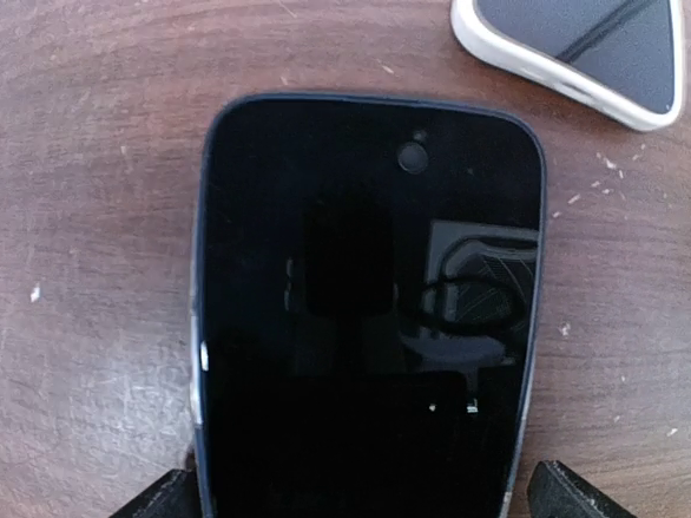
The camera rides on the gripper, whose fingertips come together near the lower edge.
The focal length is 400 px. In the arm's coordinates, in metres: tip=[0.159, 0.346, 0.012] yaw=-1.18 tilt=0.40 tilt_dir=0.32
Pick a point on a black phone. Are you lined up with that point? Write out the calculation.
Black phone: pixel (355, 342)
Where the gripper would land: (367, 494)
Offset right in the image: about -0.002 m
Offset up in the image: about 0.042 m
Image right, in the arm's axes = (cos(yaw), sin(yaw)) = (cos(-1.18), sin(-1.18)) = (0.381, -0.925)
Image up, in the arm's axes = (-sin(yaw), cos(yaw)) = (0.925, 0.381)
Move = offset right * image right + offset up * image up = -0.002 * (0.381, -0.925) + 0.042 * (0.925, 0.381) = (0.038, 0.018) m
New position = tip + move = (0.159, 0.346) + (0.038, 0.018) = (0.197, 0.364) m
Length of the move = sqrt(0.038^2 + 0.018^2) = 0.042 m
Lined up (within 0.02 m)? 0.042 >= 0.02, so no
